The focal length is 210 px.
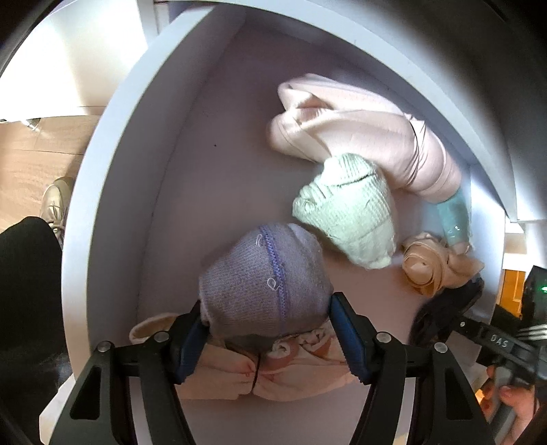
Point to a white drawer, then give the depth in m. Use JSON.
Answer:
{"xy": [112, 192], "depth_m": 0.079}

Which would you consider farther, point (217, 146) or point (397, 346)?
point (217, 146)

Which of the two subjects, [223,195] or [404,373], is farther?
[223,195]

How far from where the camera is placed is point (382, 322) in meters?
0.187

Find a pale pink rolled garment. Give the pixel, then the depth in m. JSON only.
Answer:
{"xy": [362, 134], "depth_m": 0.127}

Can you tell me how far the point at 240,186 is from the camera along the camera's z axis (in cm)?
16.1

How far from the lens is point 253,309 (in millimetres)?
91

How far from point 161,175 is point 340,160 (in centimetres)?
13.0

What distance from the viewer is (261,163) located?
0.541 ft

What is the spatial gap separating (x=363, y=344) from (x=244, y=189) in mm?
135

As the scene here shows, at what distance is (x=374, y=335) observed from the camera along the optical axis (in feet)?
0.247

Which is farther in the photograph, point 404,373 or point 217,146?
point 217,146

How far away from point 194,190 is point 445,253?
25.2cm

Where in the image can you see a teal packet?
[453, 219]

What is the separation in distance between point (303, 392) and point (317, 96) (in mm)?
207

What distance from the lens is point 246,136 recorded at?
16.2 centimetres

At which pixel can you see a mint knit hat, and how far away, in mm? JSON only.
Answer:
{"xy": [345, 212], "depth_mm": 125}

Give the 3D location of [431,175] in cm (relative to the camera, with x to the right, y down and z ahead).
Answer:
(14.7, -5.7, 14.6)

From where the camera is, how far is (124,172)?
0.085 meters

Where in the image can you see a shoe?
(56, 202)

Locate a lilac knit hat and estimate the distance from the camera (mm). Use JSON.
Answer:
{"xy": [263, 277], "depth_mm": 94}

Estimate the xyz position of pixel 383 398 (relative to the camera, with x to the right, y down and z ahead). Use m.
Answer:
(0.033, 0.047, 0.042)

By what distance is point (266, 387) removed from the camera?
11.7 centimetres
